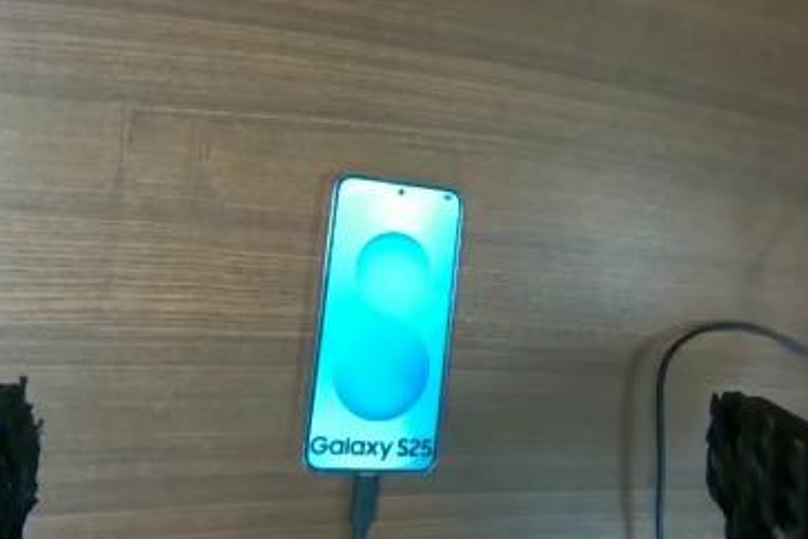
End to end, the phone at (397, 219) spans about 15 cm.
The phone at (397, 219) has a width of 7 cm.
